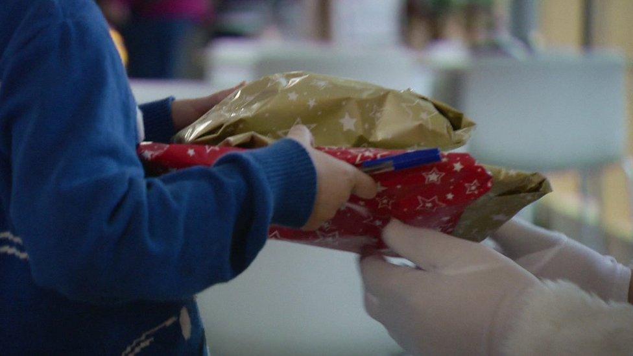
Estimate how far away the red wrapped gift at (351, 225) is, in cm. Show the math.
Opposite edges: (146, 172), (491, 183)
Actual span ≈ 32.0 cm
Span in the image = √((491 - 146)² + (183 - 172)²) = 345 px
Focal length ≈ 1650 px
Distance from the camera = focal length · actual span / span in the image = 1650 · 32.0 / 345 = 153.0 cm
